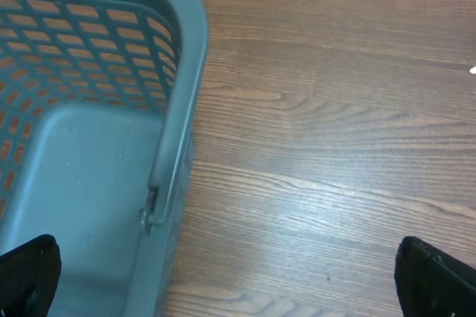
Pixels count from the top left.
### how far r the fingers from the grey basket at pixel (57,47)
Answer in inches. Leave out the unit.
12.2

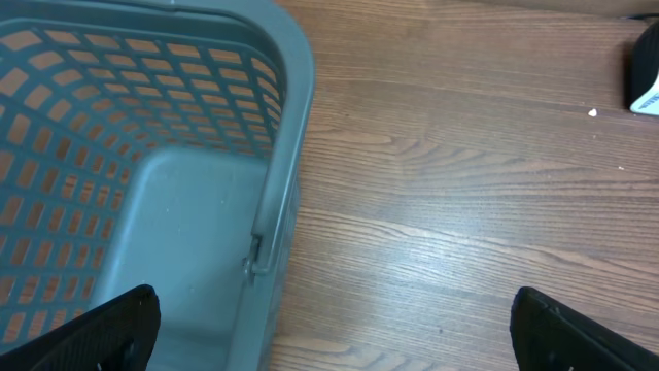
### how far r the fingers from the grey basket at pixel (157,89)
Answer in inches. Leave out the unit.
12.1

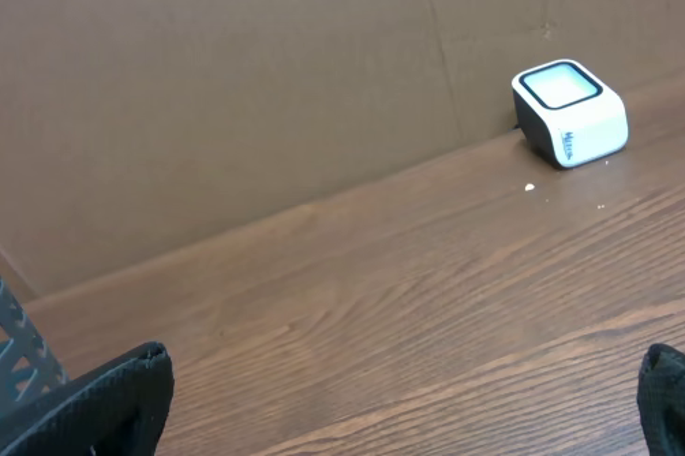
### how far r the fingers from the grey basket at pixel (11,369)
Answer in inches. Leave out the unit.
10.1

